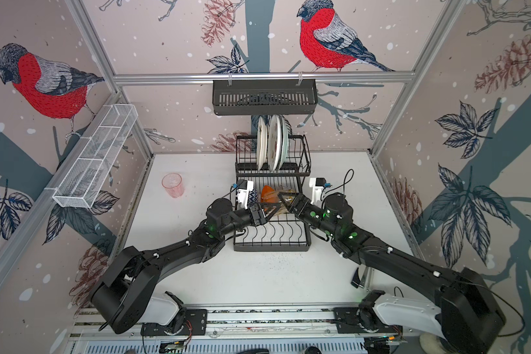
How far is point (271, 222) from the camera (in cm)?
95.5
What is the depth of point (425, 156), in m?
0.889
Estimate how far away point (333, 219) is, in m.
0.617
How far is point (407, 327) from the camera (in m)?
0.558
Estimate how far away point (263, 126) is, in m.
0.775
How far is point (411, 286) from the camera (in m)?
0.492
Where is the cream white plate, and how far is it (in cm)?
(262, 133), 76.2 cm
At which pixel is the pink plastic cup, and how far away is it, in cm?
(174, 182), 103.1 cm
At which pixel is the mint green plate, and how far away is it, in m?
(280, 129), 0.767 m
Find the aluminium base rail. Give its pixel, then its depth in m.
(294, 327), 0.738 m
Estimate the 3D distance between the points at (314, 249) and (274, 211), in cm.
31.3
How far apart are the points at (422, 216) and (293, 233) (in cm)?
51.4
